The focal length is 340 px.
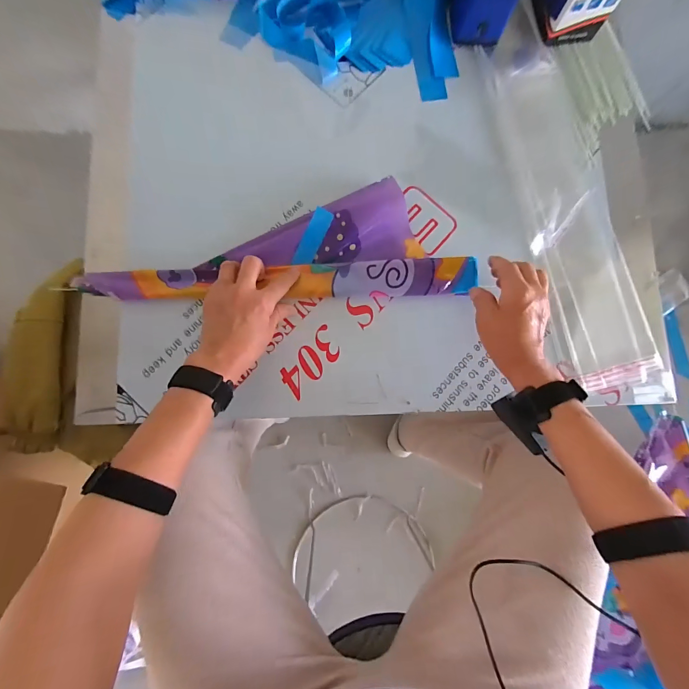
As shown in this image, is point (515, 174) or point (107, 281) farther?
point (515, 174)

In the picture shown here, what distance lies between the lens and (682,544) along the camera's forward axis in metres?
0.244

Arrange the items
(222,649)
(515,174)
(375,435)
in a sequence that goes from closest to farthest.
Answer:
(222,649)
(515,174)
(375,435)

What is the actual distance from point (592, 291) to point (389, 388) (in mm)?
315

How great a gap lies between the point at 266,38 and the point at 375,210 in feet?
1.030

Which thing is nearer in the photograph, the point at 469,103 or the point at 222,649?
the point at 222,649

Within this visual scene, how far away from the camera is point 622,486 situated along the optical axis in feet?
0.900

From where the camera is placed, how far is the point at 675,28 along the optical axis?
2.559 feet

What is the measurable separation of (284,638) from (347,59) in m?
0.754

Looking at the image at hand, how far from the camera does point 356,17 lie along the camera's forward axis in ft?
1.637

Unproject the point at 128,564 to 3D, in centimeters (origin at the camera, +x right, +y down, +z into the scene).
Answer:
(-16.1, 16.3, 25.2)

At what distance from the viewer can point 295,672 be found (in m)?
0.357

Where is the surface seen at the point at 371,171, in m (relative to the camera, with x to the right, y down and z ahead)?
(0.040, -0.255, 0.499)

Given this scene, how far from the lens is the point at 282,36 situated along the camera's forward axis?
49.4 cm

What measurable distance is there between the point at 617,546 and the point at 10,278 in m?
1.274

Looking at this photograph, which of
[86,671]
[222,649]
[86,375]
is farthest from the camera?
[86,375]

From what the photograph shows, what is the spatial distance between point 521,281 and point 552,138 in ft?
0.943

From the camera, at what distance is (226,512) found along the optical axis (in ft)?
1.310

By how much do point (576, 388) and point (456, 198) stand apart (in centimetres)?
30.6

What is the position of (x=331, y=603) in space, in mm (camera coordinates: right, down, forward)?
(-32, 618, 807)

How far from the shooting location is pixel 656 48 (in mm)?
814

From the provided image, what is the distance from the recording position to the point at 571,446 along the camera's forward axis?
0.307 metres

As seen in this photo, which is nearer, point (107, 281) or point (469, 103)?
point (107, 281)
